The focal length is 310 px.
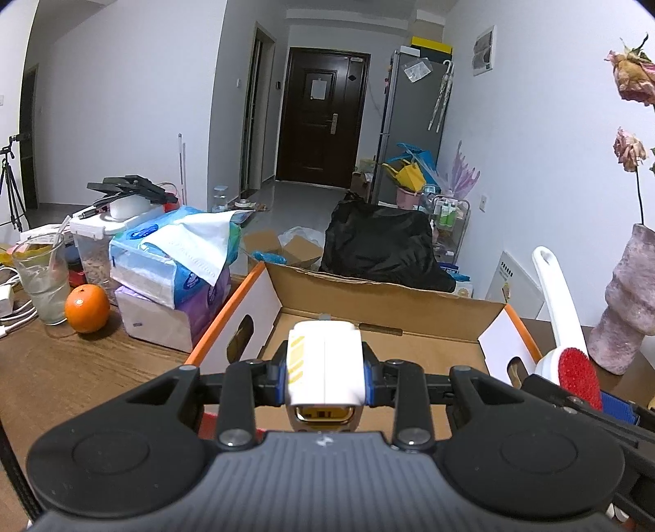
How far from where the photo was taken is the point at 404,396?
80 mm

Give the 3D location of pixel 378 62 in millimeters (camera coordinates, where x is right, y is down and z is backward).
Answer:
(758, -3070, -3662)

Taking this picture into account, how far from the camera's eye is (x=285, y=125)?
4235 mm

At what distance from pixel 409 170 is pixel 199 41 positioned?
2.139 meters

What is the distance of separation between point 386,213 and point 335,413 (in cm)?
139.1

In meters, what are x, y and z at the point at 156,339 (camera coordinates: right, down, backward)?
(-0.196, 0.077, -0.311)

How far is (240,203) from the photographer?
9.832ft

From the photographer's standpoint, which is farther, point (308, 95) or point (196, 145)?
point (308, 95)

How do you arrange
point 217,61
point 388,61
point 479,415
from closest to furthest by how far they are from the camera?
point 479,415 < point 217,61 < point 388,61

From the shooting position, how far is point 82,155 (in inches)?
92.08

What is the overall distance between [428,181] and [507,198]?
106.0cm

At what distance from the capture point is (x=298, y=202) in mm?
3605

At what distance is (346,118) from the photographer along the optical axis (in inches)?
162.78

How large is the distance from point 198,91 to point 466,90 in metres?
2.182

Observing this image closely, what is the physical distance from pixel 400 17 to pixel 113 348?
15.425ft

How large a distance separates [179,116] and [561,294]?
282.1cm

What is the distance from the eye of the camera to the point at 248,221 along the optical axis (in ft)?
9.350

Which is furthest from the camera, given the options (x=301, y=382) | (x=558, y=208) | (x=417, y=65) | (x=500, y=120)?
(x=417, y=65)

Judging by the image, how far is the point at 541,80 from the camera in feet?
3.027

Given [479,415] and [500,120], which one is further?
[500,120]

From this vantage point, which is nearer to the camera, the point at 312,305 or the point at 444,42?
the point at 312,305

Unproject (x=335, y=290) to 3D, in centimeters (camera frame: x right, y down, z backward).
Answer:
(1.2, 2.2, -39.0)

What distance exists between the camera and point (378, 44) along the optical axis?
3509mm
